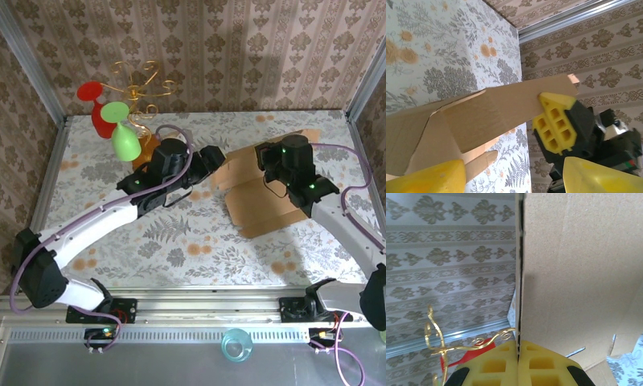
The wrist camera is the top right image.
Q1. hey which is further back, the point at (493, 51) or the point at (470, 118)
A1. point at (493, 51)

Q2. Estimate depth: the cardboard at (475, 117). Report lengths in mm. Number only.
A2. 140

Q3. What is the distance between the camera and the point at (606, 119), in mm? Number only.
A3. 250

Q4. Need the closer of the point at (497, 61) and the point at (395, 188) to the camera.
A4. point at (395, 188)

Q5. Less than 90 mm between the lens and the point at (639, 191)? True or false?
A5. True.

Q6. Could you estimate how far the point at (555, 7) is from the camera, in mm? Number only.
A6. 674

